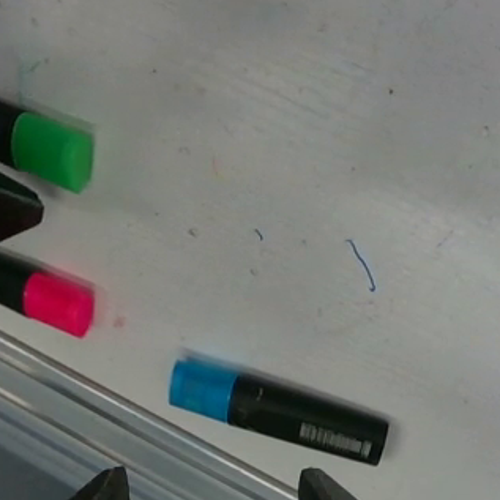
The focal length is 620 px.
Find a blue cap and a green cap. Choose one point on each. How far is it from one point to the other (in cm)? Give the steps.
Blue cap: pixel (199, 385), depth ≈ 30.2 cm
Green cap: pixel (52, 150), depth ≈ 26.5 cm
Gap in the image plane ≈ 12.1 cm
Depth gap = 30.2 - 26.5 = 3.7 cm
Straight-line distance = √(gap in the image plane² + depth gap²) = √(12.1² + 3.7²) = 12.7 cm
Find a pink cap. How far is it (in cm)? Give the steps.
Position in the image: (55, 300)
Edge pixels: (24, 288), (91, 315)
Size in the image = √((91 - 24)² + (315 - 288)²) = 72 px
Real size ≈ 3.7 cm
Depth = focal length · real size / size in the image = 620 · 3.7 / 72 = 31.9 cm
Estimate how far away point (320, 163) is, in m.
0.237
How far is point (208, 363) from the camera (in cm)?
31.0
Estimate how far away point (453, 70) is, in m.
0.203
